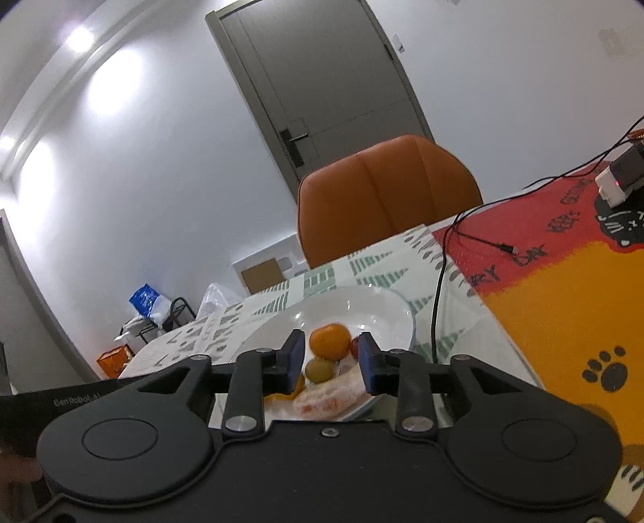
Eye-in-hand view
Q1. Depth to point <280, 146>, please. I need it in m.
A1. 1.595m

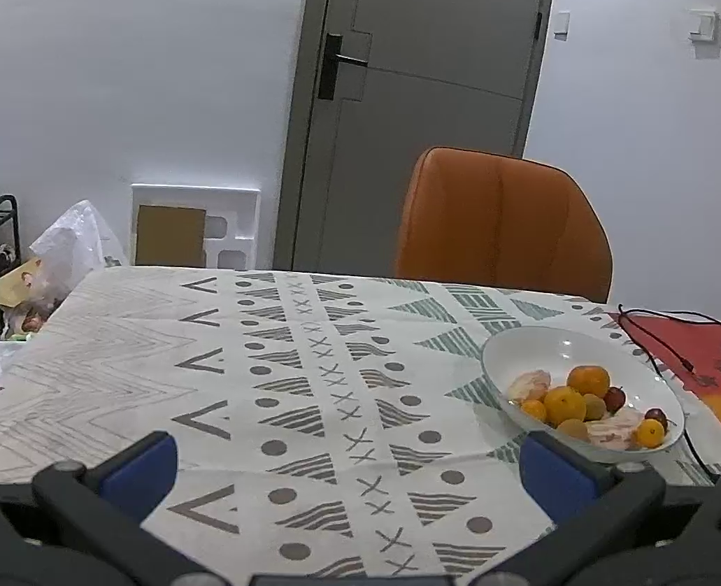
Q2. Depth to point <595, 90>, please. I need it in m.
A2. 1.460m

